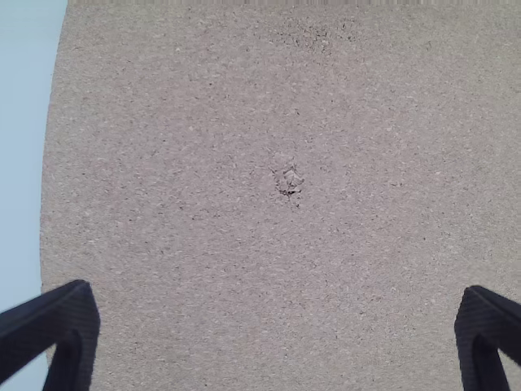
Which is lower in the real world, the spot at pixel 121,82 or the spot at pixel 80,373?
spot at pixel 121,82
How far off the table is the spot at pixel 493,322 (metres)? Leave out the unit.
0.129
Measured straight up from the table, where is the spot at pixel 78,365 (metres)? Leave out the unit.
0.115
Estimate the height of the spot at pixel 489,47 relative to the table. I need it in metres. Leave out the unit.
0.000
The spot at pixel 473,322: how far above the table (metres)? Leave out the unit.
0.119
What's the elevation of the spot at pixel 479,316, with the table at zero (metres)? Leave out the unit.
0.122
